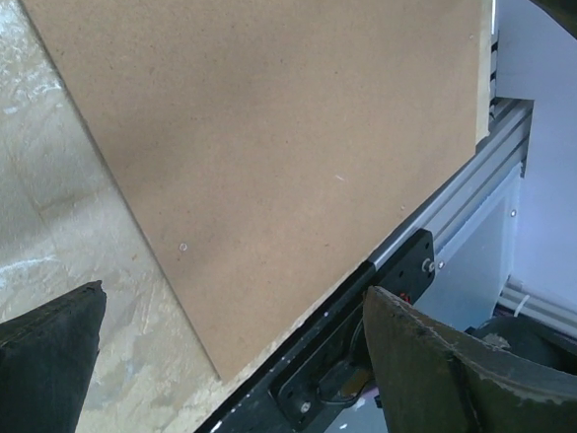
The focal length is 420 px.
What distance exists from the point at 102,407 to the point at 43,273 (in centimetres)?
8.5

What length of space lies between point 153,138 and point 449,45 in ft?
0.805

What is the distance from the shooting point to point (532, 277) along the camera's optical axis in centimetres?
60.0

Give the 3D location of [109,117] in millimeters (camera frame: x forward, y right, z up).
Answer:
(165, -71, 39)

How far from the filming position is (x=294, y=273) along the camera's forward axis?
27.7cm

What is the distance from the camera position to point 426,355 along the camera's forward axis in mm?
96

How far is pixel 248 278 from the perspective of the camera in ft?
0.816

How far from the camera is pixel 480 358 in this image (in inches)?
3.41

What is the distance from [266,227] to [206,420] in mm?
140

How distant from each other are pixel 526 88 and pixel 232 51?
387mm

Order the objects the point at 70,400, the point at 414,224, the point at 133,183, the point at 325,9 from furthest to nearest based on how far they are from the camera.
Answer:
the point at 414,224 → the point at 325,9 → the point at 133,183 → the point at 70,400

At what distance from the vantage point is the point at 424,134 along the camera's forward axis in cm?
33.8

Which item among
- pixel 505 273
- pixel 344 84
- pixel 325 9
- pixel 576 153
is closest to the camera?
pixel 325 9

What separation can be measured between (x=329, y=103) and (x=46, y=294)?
18.0 centimetres

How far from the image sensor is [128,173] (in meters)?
0.177

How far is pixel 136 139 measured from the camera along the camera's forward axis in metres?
0.175

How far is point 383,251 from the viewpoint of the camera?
1.183ft

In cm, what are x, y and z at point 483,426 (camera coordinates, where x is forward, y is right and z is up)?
(7.3, 3.3, -3.6)

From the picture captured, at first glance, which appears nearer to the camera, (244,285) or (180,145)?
(180,145)

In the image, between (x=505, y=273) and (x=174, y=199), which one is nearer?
(x=174, y=199)

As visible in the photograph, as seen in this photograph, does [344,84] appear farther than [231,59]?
Yes

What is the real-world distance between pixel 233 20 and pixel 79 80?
0.075 m

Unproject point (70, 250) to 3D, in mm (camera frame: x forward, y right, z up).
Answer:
(171, -92, -14)
